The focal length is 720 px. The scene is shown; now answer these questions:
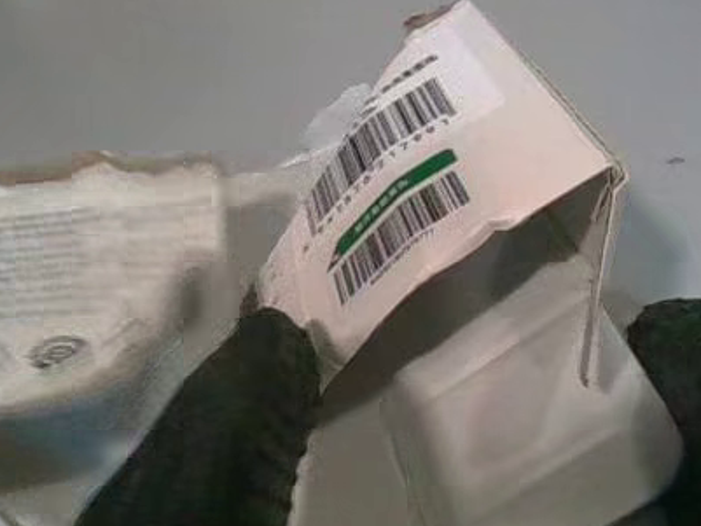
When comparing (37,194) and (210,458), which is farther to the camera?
(37,194)

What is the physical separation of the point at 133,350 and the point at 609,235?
0.079 metres

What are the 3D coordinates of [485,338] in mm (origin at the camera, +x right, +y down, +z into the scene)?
(21, 12, 109)

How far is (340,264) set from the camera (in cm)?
11.4

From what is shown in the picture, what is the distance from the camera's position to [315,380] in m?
0.103

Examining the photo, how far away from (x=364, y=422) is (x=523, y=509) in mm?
34

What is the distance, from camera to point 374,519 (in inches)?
4.06

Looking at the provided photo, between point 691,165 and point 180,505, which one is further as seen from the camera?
point 691,165

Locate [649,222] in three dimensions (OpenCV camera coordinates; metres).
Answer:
(0.055, -0.007, 0.127)

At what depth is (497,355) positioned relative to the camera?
0.106 meters

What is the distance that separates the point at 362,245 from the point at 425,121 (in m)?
0.023

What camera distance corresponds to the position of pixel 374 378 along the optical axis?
0.392 ft

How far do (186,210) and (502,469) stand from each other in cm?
8.4

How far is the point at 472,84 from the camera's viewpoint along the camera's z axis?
0.373 ft

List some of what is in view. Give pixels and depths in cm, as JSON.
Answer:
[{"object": "torn white carton", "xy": [444, 187], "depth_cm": 10.4}, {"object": "flattened paper wrapper", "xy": [41, 292], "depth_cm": 13.5}]

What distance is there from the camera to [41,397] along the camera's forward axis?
113 millimetres

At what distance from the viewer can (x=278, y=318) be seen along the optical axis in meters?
0.102

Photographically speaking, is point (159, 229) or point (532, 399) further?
point (159, 229)
